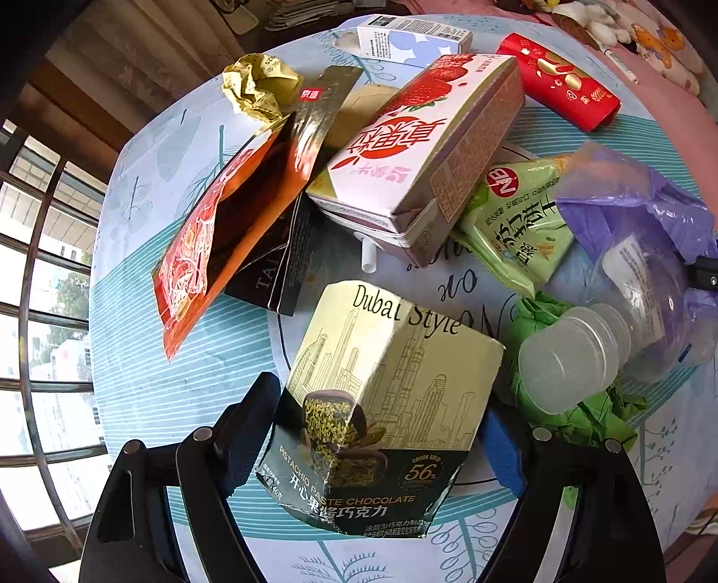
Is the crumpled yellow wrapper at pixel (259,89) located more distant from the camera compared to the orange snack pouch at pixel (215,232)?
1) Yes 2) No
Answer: 1)
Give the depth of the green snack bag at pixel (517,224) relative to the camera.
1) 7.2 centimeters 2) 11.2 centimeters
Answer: 2)
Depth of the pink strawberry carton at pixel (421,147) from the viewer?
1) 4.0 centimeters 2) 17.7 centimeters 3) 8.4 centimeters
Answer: 3)
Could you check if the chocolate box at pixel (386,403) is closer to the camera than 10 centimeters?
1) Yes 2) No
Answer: 1)
